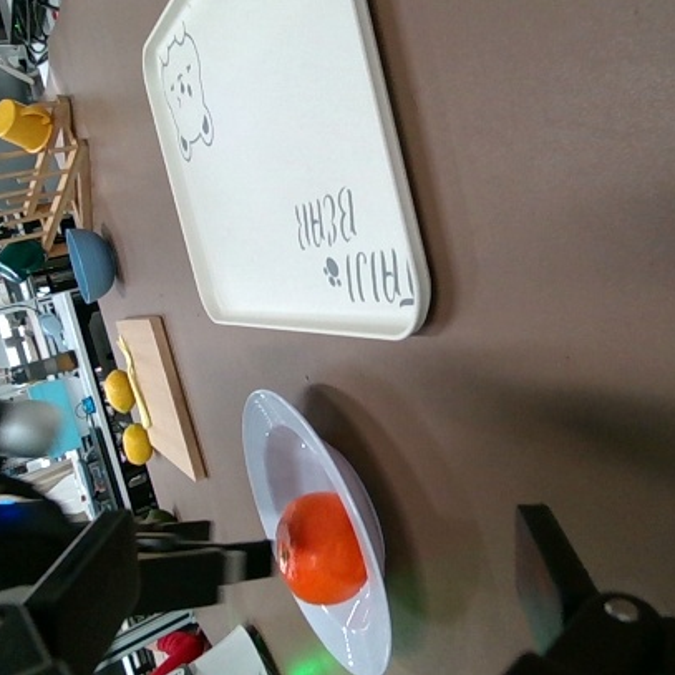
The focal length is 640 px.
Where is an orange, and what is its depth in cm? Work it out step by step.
Position in the image: (320, 556)
Edges: (299, 498), (333, 602)
Apparent span = sqrt((333 - 299)^2 + (602 - 498)^2) = 109 px
Actual span: about 7.3 cm
Depth = focal length * actual span / apparent span = 640 * 7.3 / 109 = 42.9 cm
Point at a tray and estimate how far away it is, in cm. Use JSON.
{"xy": [264, 80], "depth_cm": 41.7}
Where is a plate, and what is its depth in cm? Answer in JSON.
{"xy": [291, 461], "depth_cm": 52.6}
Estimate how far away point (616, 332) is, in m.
0.232
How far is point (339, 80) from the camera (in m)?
0.339
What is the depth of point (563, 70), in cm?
22.2
